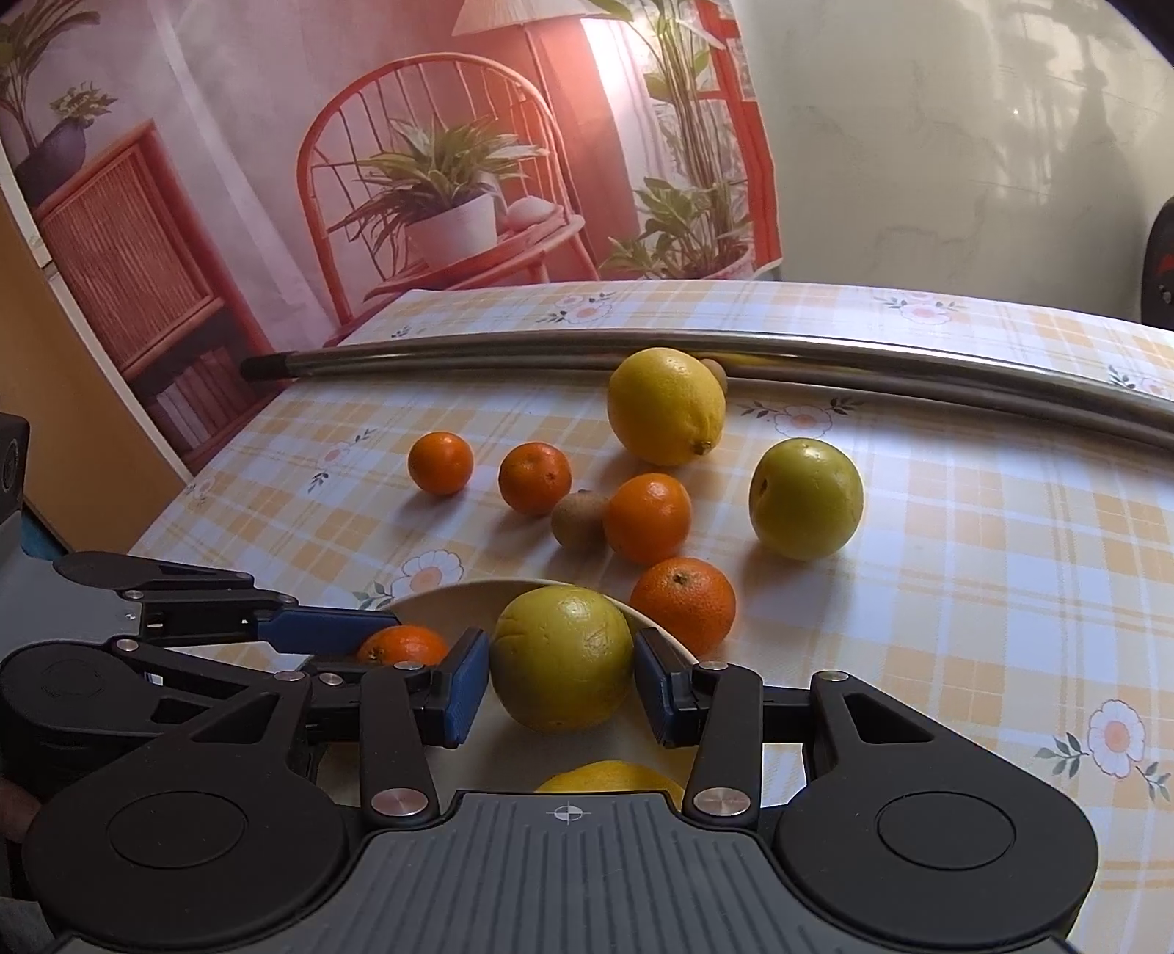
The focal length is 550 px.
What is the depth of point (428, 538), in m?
0.286
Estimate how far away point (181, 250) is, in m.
0.520
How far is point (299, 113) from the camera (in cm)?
51.1
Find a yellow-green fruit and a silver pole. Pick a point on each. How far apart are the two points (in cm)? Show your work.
Yellow-green fruit: pixel (666, 402), depth ≈ 23.7 cm
Silver pole: pixel (760, 356), depth ≈ 28.0 cm
Gap in the image plane ≈ 7.3 cm
Depth gap = 28.0 - 23.7 = 4.3 cm
Distance = sqrt(gap in the image plane^2 + depth gap^2) = sqrt(7.3^2 + 4.3^2) = 8.5 cm
